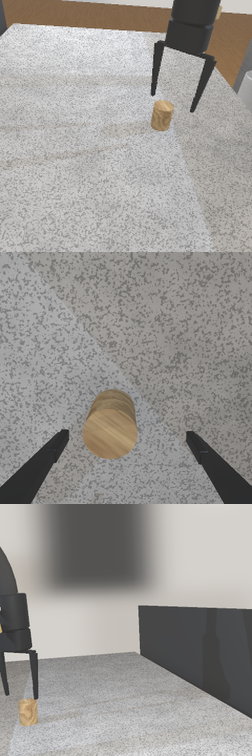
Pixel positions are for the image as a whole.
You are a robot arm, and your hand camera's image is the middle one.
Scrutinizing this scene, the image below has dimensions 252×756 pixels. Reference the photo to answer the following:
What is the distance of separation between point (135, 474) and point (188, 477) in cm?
5.6

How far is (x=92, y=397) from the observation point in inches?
8.65

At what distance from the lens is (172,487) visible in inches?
9.60

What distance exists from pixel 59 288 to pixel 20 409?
0.117 metres

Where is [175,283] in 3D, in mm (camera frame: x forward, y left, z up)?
(196, -42, 81)

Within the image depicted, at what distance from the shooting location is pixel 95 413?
16.9cm

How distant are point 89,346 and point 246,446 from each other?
18.5 cm

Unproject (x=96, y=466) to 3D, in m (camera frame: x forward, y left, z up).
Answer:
(0.237, 0.030, -0.090)

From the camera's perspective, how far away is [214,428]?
0.748 ft

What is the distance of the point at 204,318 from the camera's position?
203mm

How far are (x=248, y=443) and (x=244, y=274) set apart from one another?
0.526ft

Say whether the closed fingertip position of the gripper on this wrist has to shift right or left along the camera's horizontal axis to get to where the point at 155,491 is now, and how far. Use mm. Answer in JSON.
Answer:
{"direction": "right", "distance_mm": 30}

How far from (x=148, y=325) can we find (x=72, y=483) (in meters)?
0.178

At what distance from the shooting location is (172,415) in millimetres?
225

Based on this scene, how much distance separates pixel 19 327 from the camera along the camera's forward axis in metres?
0.204

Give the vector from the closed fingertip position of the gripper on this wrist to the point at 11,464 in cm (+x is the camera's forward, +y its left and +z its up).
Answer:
(7.3, 11.7, -4.7)

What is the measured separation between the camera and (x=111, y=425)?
17.1 cm

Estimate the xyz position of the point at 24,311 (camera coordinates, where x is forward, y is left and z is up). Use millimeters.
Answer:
(201, 87, 57)

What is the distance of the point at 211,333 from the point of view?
20.6 cm

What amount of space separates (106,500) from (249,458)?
0.155m
